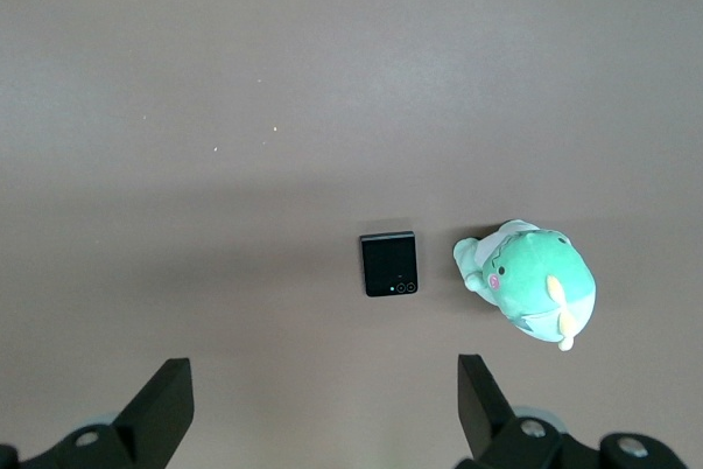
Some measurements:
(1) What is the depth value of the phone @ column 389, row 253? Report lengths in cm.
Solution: 59.5 cm.
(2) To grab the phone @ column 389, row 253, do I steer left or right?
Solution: I'd say right.
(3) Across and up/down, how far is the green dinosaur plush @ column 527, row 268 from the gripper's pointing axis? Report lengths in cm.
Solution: Go 17.9 cm to the right and 3.7 cm down.
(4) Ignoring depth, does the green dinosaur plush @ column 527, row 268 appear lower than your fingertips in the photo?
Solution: No.
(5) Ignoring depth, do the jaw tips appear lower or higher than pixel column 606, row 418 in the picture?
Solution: In the picture, the jaw tips appear higher than pixel column 606, row 418.
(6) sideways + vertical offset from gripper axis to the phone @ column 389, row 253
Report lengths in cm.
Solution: In the gripper's own frame, pointing the fingers straight at the phone @ column 389, row 253 calls for a shift of 6.1 cm to the right and 6.1 cm down.
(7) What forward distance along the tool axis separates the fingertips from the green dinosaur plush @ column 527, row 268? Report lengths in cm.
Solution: Roughly 26.4 cm ahead of the tips.
